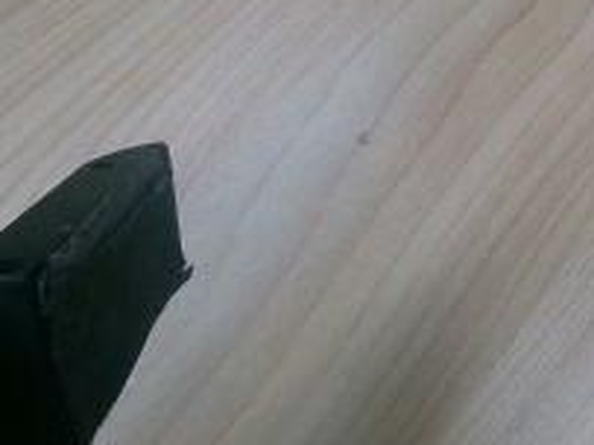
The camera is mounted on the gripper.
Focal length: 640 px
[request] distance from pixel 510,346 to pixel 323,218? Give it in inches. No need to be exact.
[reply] about 2 inches
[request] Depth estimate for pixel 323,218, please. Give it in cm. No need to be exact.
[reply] about 16 centimeters
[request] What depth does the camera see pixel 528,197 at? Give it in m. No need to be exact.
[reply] about 0.16 meters
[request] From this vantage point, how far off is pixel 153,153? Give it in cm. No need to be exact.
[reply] about 10 centimeters
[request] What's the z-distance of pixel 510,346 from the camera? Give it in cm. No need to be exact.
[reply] about 15 centimeters
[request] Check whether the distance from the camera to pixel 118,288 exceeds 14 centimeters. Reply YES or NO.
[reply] NO
